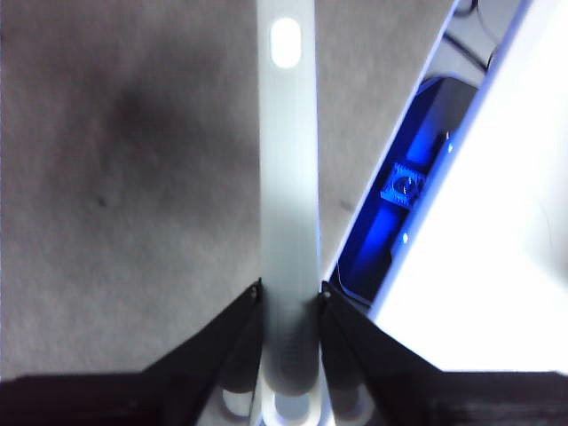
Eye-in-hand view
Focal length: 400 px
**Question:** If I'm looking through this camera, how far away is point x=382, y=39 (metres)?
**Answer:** Around 0.250 metres.

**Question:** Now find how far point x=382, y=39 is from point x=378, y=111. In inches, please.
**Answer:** Around 1.7 inches.

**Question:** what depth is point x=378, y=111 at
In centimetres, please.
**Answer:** Around 25.3 centimetres.

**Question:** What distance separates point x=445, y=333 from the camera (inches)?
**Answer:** Around 10.6 inches.

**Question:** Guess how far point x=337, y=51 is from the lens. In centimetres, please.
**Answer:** Around 25.1 centimetres.

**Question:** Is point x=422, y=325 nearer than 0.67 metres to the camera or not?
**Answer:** Yep.

